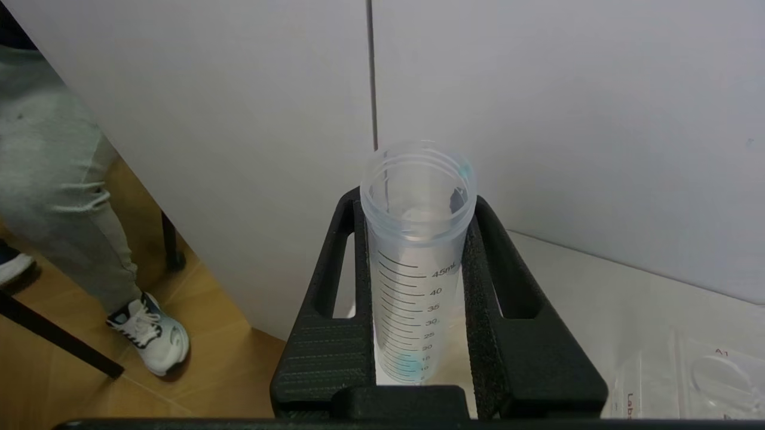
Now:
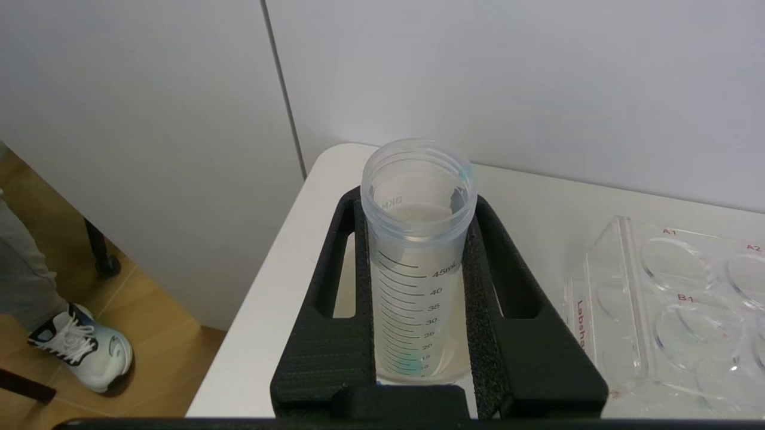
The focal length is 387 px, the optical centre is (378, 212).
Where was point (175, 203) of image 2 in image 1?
[255, 226]
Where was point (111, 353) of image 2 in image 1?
[172, 342]
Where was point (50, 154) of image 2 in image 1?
[157, 172]
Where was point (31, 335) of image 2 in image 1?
[109, 317]
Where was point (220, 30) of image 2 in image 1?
[332, 110]
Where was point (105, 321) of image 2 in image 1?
[169, 311]
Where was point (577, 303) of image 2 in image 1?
[627, 394]
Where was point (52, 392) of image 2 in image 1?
[121, 369]
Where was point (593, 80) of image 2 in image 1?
[661, 192]
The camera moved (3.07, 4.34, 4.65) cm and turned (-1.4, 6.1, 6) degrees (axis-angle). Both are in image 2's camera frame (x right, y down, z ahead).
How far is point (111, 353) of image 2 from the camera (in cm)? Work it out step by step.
Match in image 1: (172, 342)
Lens distortion: small
With the camera's turn undone = (172, 342) rotated by (1.4, -6.1, -6) degrees = (134, 364)
Parallax in x = 134 − 111 = 23 px
Pixels from centre = 134 − 378 = -244 px
Depth = (focal length × move right − pixels from centre × move ahead) ÷ parallax = (387 × 3.07 − (-244) × 4.65) ÷ 23 = (1188.09 − (-1134.6)) ÷ 23 = 2322.69 ÷ 23 = 101.0 cm
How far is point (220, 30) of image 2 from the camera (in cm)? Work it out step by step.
Match in image 1: (332, 110)
Lens distortion: small
With the camera's turn undone = (332, 110) rotated by (1.4, -6.1, -6) degrees = (278, 105)
Parallax in y = 105 − 30 = 75 px
Pixels from centre = 105 − 212 = -107 px
Depth = (focal length × move down − pixels from centre × move ahead) ÷ parallax = (387 × 4.34 − (-107) × 4.65) ÷ 75 = (1679.58 − (-497.55)) ÷ 75 = 2177.13 ÷ 75 = 29.0 cm
